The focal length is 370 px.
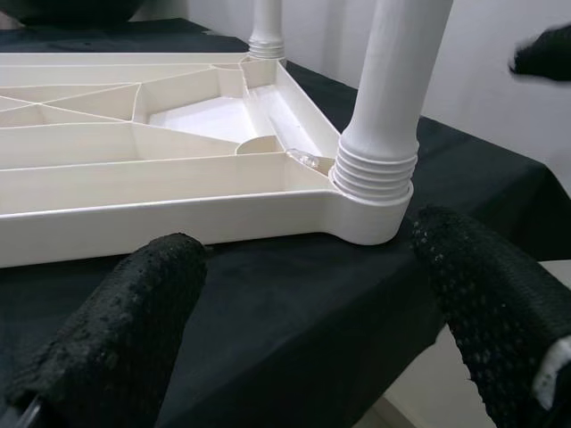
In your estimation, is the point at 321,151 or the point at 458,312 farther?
the point at 321,151

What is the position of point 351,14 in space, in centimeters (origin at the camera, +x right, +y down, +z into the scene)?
(9.7, -30.9, 55.9)

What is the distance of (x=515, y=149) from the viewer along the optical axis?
1.407 feet

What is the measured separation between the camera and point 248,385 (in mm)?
187

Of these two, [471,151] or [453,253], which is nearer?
[453,253]

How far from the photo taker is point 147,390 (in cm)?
6.7

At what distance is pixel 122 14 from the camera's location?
0.845 m

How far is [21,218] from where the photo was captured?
0.654 ft

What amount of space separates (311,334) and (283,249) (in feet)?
0.222

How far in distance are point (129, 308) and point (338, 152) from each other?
0.676 ft

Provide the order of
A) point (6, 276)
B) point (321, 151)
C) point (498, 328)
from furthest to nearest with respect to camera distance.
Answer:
point (321, 151)
point (6, 276)
point (498, 328)

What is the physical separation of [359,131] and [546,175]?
294mm

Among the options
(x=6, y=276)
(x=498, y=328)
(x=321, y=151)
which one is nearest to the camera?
(x=498, y=328)

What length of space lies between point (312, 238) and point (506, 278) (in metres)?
0.201

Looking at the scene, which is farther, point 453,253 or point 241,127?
point 241,127

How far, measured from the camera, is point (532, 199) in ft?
1.314

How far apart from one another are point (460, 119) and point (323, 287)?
356mm

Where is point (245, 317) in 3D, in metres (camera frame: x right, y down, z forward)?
(-0.025, 0.060, 0.206)

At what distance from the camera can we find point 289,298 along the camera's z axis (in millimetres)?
220

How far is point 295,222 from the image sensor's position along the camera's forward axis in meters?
0.249

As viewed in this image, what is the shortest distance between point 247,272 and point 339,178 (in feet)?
0.292

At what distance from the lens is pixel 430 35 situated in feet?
0.636

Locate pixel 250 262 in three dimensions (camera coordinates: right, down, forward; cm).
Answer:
(-2.6, 3.3, 24.0)
